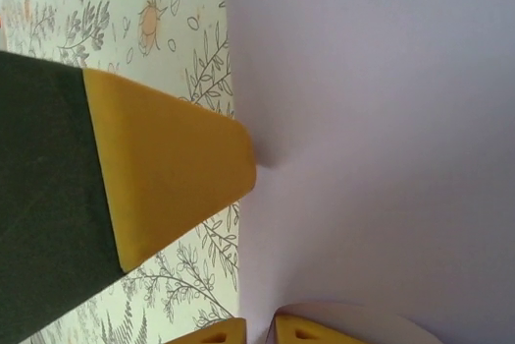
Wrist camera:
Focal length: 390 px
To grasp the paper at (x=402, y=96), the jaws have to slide right.
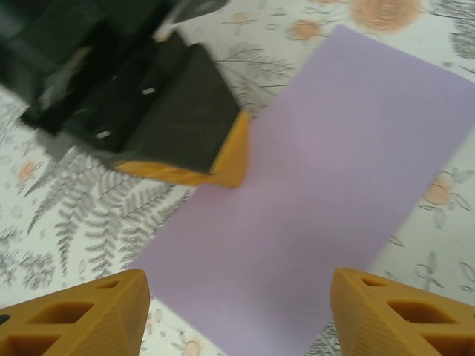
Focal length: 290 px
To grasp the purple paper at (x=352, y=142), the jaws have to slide right.
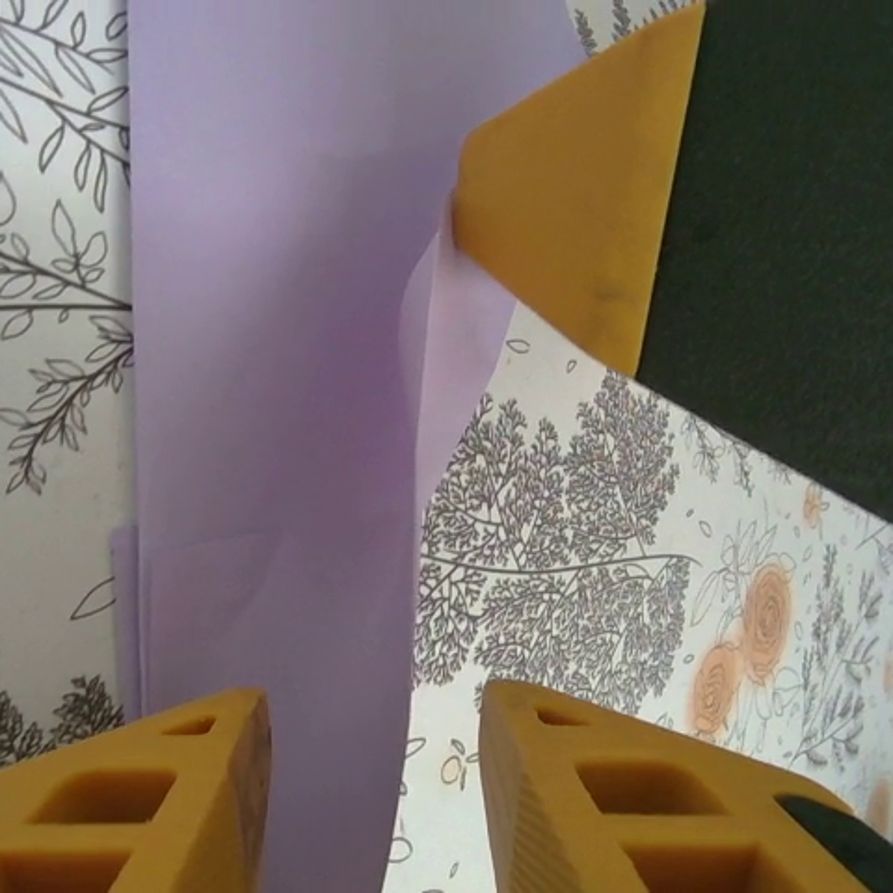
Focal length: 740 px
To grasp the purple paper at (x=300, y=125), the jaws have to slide left.
